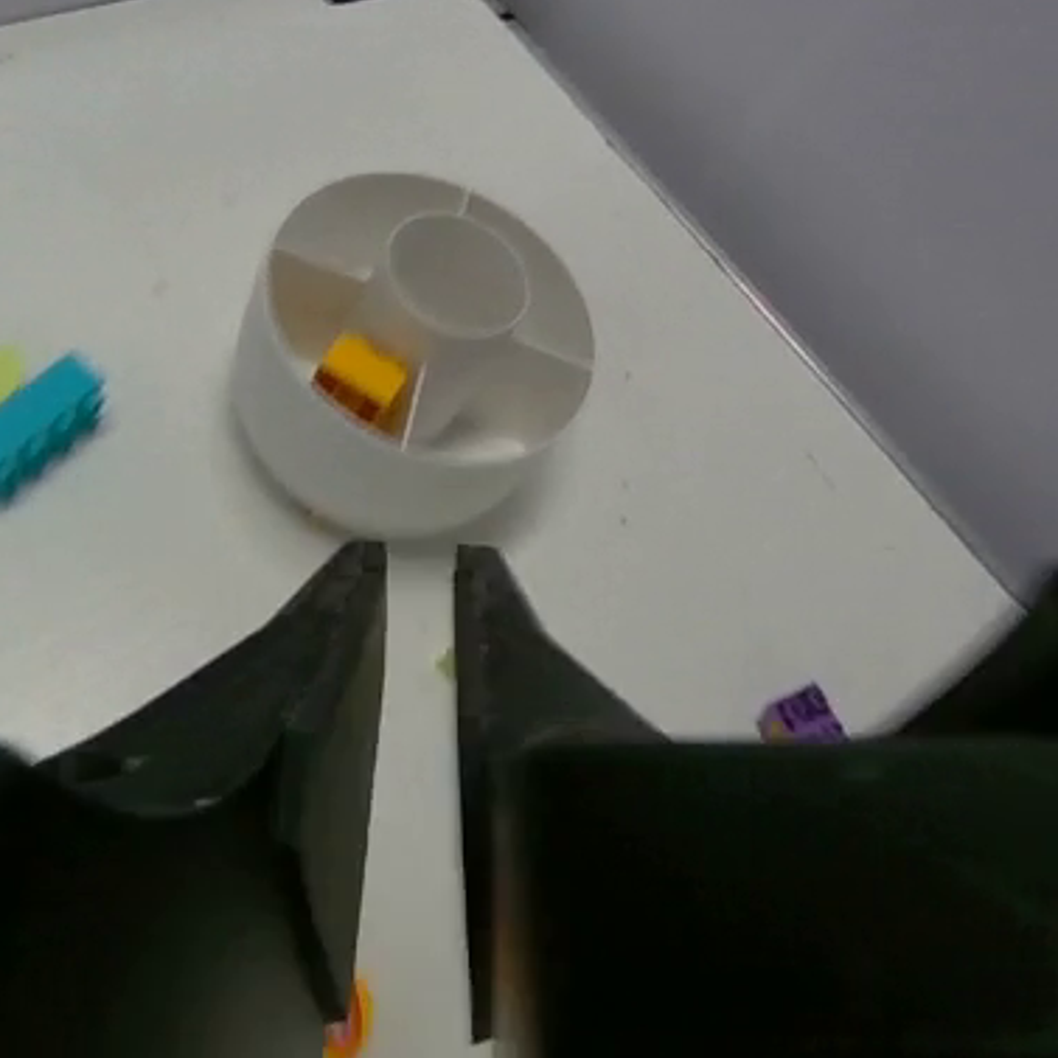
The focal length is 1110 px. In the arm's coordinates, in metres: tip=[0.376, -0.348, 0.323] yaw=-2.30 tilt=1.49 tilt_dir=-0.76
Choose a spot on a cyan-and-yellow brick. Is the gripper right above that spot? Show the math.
Cyan-and-yellow brick: at (12, 425)
Spot straight below the gripper: (127, 943)
Gap right in the image: about -0.079 m
Gap up in the image: about 0.177 m
Image right, in the arm's axes = (cos(yaw), sin(yaw)) = (cos(-2.30), sin(-2.30)) = (-0.666, -0.746)
Image up, in the arm's axes = (-sin(yaw), cos(yaw)) = (0.746, -0.666)
Move = gap right * image right + gap up * image up = -0.079 * (-0.666, -0.746) + 0.177 * (0.746, -0.666) = (0.185, -0.059) m
Goal = tip + move = (0.376, -0.348) + (0.185, -0.059) = (0.561, -0.407) m
Length of the move = sqrt(0.185^2 + (-0.059)^2) = 0.194 m
Lined up (within 0.02 m)? 0.194 >= 0.02, so no
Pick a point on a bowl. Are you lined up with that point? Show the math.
Bowl: at (338, 470)
Spot straight below the gripper: (127, 943)
Gap right in the image: about 0.046 m
Gap up in the image: about 0.170 m
Image right, in the arm's axes = (cos(yaw), sin(yaw)) = (cos(-2.30), sin(-2.30)) = (-0.666, -0.746)
Image up, in the arm's axes = (-sin(yaw), cos(yaw)) = (0.746, -0.666)
Move = gap right * image right + gap up * image up = 0.046 * (-0.666, -0.746) + 0.170 * (0.746, -0.666) = (0.096, -0.148) m
Goal = tip + move = (0.376, -0.348) + (0.096, -0.148) = (0.472, -0.496) m
Length of the move = sqrt(0.096^2 + (-0.148)^2) = 0.176 m
Lined up (within 0.02 m)? 0.176 >= 0.02, so no
